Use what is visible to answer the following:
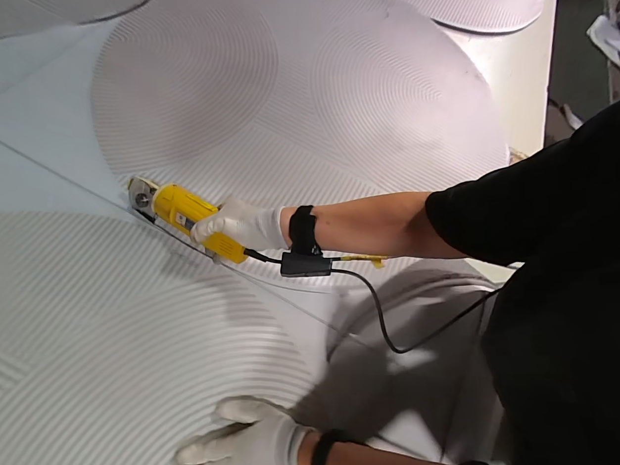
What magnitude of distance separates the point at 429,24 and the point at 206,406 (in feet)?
3.98

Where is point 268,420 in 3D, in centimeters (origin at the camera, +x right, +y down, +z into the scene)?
(-5.7, 26.0, 42.9)

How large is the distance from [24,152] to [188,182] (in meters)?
0.28

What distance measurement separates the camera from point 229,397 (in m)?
0.46

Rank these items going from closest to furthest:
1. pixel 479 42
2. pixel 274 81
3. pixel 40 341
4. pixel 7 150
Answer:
pixel 40 341 < pixel 7 150 < pixel 274 81 < pixel 479 42

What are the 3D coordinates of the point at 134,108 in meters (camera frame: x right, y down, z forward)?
(-0.348, -0.246, 0.616)

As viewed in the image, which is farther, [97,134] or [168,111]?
[168,111]

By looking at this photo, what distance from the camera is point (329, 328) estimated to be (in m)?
0.52

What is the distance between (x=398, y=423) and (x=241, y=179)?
20.06 inches

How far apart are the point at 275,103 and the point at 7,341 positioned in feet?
2.11

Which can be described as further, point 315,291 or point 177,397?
point 315,291

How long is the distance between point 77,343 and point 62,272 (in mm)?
115

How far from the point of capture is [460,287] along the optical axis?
442 mm

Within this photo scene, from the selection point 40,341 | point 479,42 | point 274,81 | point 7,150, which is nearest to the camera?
point 40,341

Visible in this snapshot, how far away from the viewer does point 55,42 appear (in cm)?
64.4

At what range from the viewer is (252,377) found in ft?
1.56

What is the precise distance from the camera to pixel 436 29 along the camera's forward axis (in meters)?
1.00

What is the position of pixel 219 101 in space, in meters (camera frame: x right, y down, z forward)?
(-0.204, -0.295, 0.701)

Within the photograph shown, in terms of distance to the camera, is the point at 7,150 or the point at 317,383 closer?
the point at 317,383

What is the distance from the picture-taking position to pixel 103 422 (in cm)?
42.3

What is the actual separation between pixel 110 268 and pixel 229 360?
24.1cm

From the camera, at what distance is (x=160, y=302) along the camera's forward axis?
488mm

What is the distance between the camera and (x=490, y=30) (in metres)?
1.06
